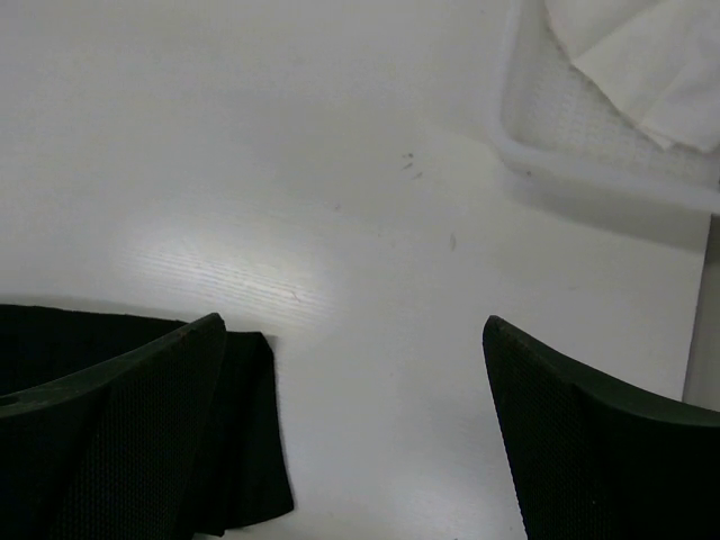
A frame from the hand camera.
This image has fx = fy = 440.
(1) What is the distance between the camera and the spot at <449, 78>? I need it in cm. Roughly is fine.
Solution: 45 cm
(2) Guess how far the spot at <468, 299> is from the lens. I need it in cm. Roughly is fine.
Solution: 42 cm
(3) Estimate the real-world distance between the spot at <197, 392> and the spot at <394, 479>. I need it in cm. Roughly is fine.
Solution: 32 cm
(4) Measure the straight-line distance from the spot at <449, 78> to the spot at <468, 299>. I need it in cm. Roughly is fine.
Solution: 23 cm
